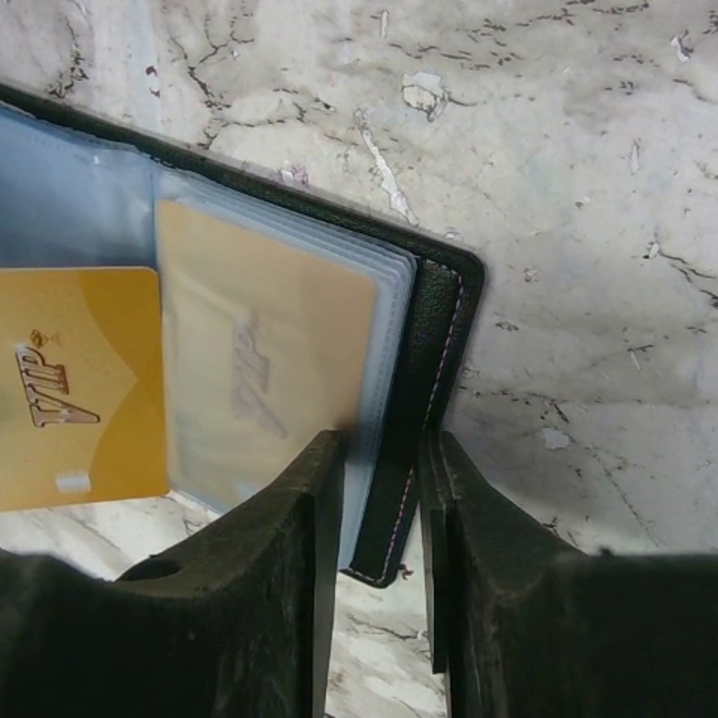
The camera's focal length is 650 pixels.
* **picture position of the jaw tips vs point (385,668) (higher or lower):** Higher.
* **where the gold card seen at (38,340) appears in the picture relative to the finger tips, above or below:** Above.
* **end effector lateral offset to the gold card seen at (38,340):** 3in to the left.
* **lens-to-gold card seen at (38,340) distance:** 6in.
